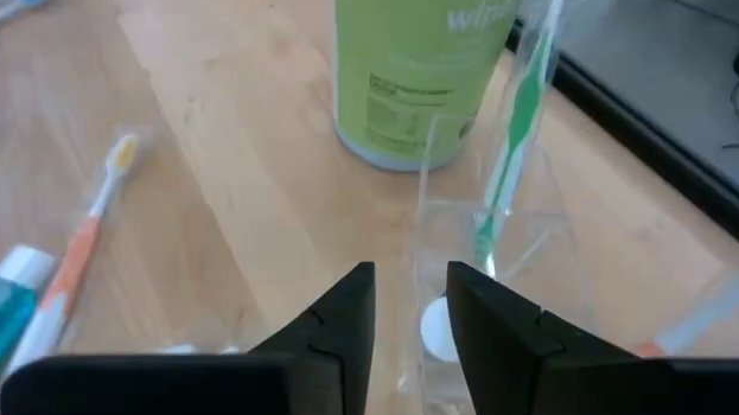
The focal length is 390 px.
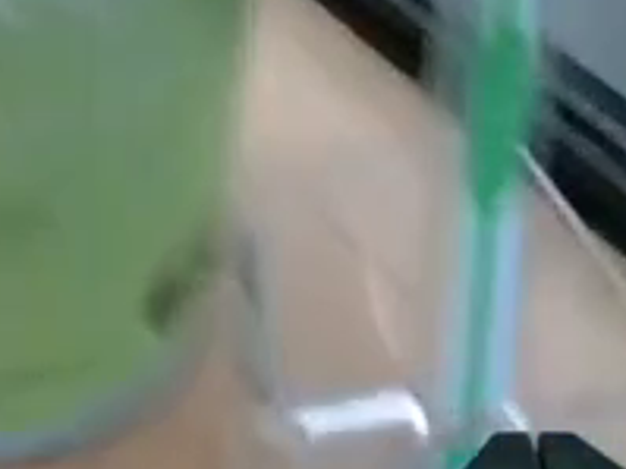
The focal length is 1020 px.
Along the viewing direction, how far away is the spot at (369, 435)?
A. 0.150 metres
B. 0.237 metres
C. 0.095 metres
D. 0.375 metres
B
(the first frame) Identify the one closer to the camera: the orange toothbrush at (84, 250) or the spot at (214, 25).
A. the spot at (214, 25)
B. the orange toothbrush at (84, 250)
B
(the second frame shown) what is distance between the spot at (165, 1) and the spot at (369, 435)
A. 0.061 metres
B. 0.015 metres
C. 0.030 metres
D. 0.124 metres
D
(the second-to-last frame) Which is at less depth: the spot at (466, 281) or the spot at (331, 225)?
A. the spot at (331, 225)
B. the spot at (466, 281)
B
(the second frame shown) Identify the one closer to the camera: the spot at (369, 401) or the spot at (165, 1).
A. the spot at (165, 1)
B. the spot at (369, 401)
A
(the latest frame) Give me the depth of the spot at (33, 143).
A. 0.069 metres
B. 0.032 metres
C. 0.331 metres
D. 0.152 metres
D
